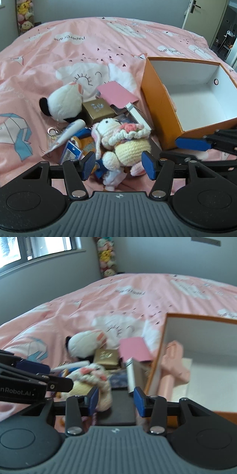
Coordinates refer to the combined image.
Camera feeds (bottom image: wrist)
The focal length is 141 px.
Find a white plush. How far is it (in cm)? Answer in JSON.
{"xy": [85, 346], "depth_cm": 36.3}
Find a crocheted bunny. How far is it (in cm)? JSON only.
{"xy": [90, 374], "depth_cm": 21.4}
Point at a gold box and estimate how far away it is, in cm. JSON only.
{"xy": [106, 356], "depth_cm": 35.3}
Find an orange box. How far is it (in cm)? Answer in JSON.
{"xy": [212, 317], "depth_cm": 25.0}
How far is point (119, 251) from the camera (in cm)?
179.7
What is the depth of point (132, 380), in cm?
27.6
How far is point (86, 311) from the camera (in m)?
0.539
